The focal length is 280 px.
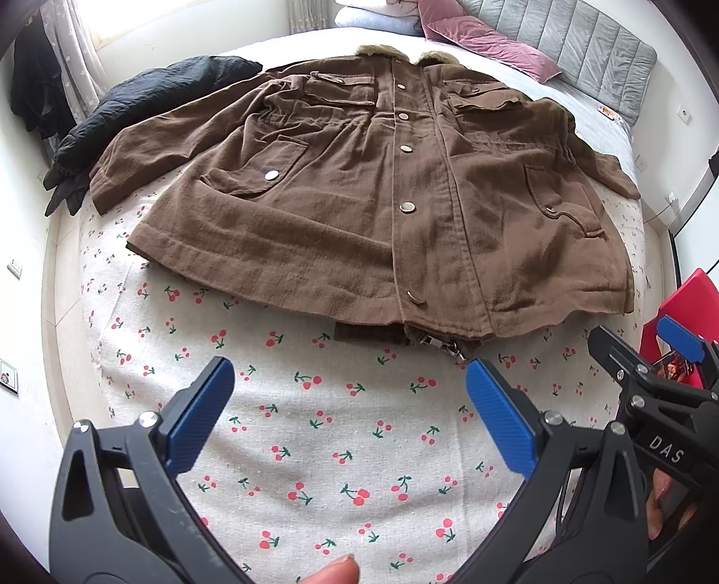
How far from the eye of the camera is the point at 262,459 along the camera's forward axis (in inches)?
5.41

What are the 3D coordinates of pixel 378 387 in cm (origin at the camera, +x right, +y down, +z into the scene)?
(2.0, 6.5, 16.4)

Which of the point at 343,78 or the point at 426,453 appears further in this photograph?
the point at 343,78

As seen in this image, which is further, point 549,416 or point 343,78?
point 343,78

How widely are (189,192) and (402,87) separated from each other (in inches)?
15.33

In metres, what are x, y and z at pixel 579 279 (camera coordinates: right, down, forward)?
(0.196, -0.004, 0.171)

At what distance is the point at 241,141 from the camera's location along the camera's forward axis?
0.30 meters

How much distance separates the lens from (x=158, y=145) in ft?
0.97

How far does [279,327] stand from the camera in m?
0.18

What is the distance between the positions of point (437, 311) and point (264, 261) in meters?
0.12

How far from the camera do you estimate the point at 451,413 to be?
15.5cm

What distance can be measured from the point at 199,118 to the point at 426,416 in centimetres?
49.5

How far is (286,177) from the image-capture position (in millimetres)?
261

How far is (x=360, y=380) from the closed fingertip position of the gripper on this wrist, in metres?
0.05

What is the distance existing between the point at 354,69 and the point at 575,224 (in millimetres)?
457

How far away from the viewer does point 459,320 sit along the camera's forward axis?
0.527ft

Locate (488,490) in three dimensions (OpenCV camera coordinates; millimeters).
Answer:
(92, 134, 124)

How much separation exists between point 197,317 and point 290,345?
0.08 m

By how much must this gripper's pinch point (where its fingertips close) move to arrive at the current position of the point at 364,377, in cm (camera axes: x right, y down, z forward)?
(1.2, 2.5, 3.8)

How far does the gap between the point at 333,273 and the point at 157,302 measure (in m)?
0.14

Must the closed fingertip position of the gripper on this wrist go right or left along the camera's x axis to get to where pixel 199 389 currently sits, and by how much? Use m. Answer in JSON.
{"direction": "left", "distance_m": 0.051}

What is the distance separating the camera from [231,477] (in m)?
0.13

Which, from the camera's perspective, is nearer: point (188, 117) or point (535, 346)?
point (535, 346)

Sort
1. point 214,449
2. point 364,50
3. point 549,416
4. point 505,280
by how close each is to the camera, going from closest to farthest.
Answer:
1. point 549,416
2. point 214,449
3. point 505,280
4. point 364,50

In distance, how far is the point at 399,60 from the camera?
40.9 cm

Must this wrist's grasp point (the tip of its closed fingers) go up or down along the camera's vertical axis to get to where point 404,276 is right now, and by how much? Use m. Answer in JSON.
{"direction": "up", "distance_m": 0.040}

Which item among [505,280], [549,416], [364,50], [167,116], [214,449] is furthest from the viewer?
[364,50]
